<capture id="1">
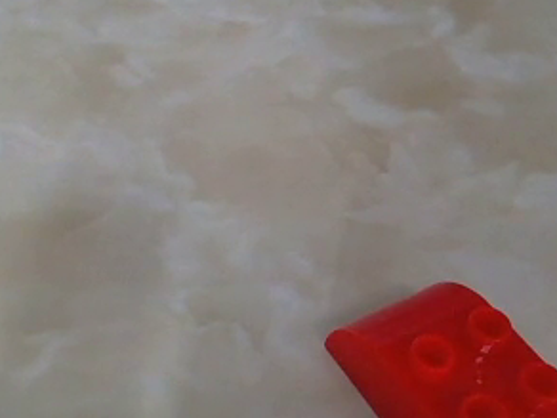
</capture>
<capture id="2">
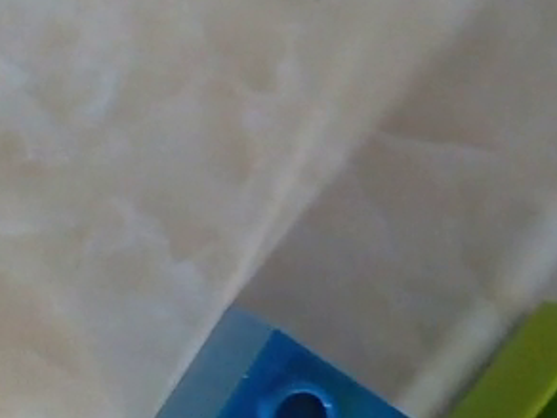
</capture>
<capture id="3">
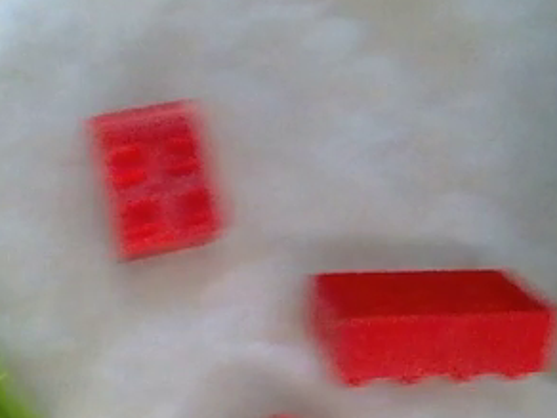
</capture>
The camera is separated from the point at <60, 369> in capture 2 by 5.0 inches.
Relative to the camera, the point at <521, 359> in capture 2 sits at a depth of 5.3 inches.
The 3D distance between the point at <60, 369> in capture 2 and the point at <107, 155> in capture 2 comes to 1.5 inches.
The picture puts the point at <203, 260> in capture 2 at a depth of 5.3 inches.
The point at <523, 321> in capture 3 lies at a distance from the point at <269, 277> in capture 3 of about 2.9 inches.
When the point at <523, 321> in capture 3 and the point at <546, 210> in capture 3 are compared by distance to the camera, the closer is the point at <523, 321> in capture 3.
